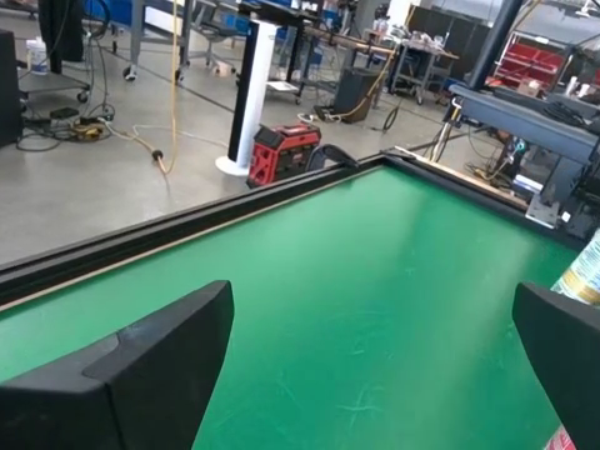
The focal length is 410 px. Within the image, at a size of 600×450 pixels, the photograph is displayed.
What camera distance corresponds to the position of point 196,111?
11.330 feet

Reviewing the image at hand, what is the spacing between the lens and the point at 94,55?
3882mm

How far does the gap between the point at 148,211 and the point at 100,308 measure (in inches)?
69.68

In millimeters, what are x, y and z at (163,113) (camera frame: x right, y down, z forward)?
(-1055, -869, 3259)

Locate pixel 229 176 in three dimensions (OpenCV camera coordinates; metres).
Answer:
(-0.426, -0.294, 2.536)

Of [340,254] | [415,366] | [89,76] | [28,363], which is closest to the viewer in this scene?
[28,363]

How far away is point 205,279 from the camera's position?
1.224 feet

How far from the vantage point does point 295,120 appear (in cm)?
367.1

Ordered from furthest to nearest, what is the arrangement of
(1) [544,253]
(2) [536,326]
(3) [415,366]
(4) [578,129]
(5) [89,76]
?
(5) [89,76] → (4) [578,129] → (1) [544,253] → (3) [415,366] → (2) [536,326]

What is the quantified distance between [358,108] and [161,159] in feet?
7.091

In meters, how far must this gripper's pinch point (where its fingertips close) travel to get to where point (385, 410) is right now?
0.215

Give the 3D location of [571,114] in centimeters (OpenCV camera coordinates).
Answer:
(67.7, -27.7, 94.4)

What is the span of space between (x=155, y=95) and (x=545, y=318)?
3.886 meters

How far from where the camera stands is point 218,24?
478.6cm

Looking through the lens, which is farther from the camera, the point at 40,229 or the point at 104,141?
the point at 104,141

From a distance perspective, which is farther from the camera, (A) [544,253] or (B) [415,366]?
(A) [544,253]

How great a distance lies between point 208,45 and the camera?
5.031 meters

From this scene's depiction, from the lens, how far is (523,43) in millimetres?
4598

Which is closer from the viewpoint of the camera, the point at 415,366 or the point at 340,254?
the point at 415,366

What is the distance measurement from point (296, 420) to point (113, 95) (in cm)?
356.8

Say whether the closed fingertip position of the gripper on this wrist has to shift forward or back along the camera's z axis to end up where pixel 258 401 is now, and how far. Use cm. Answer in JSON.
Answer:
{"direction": "forward", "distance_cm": 16.5}

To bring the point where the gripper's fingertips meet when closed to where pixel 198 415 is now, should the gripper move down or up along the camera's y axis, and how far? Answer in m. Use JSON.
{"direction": "down", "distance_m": 0.021}

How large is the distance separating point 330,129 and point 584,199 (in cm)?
319.0

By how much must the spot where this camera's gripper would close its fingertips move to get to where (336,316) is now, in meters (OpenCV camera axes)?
(0.013, 0.063, 0.257)

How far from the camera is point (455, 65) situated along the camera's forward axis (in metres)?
4.462

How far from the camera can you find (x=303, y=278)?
40.6cm

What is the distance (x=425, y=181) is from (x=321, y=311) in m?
0.469
